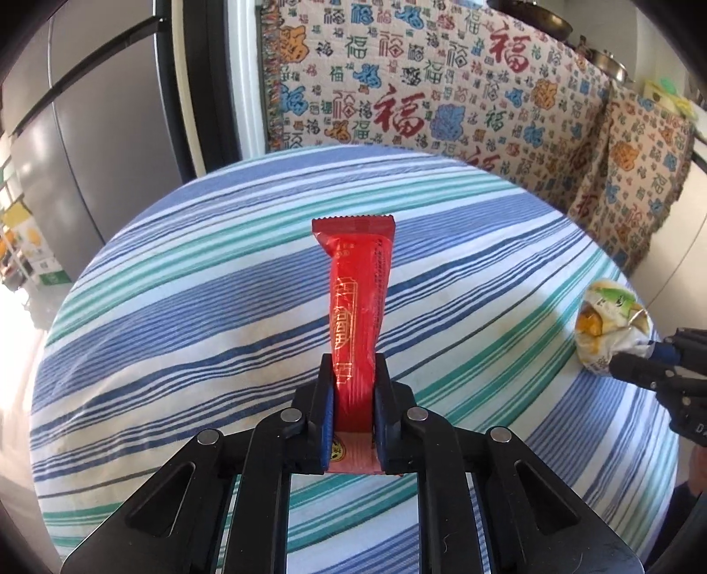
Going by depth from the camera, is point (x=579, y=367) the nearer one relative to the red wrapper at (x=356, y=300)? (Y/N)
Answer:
N
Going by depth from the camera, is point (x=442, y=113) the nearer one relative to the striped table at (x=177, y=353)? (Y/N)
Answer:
N
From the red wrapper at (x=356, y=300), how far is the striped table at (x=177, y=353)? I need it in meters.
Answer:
approx. 0.110 meters
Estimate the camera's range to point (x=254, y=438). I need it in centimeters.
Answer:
approx. 6.5 centimeters
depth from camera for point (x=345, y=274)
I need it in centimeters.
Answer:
approx. 10.8 centimeters
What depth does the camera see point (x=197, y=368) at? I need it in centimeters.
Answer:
approx. 12.7 centimeters
